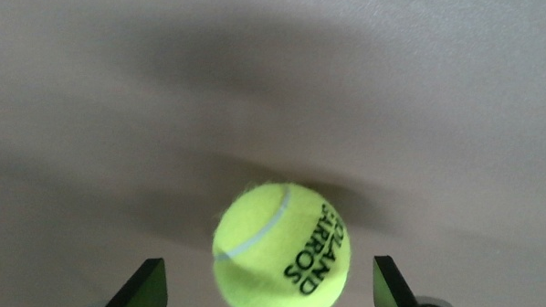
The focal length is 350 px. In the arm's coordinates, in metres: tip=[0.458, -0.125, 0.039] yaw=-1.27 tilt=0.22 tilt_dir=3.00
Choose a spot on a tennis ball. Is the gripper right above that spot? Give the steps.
Tennis ball: at (282, 242)
Where the gripper would land: (270, 265)
Offset right in the image ≈ 0.007 m
Offset up in the image ≈ 0.021 m
Image right, in the arm's axes = (cos(yaw), sin(yaw)) = (cos(-1.27), sin(-1.27)) = (0.296, -0.955)
Image up, in the arm's axes = (-sin(yaw), cos(yaw)) = (0.955, 0.296)
Move = offset right * image right + offset up * image up = 0.007 * (0.296, -0.955) + 0.021 * (0.955, 0.296) = (0.022, 0.000) m
Target = tip + move = (0.458, -0.125) + (0.022, 0.000) = (0.480, -0.125) m
Distance to move = sqrt(0.022^2 + 0.000^2) = 0.022 m
Lined up (within 0.02 m)? 0.022 >= 0.02, so no
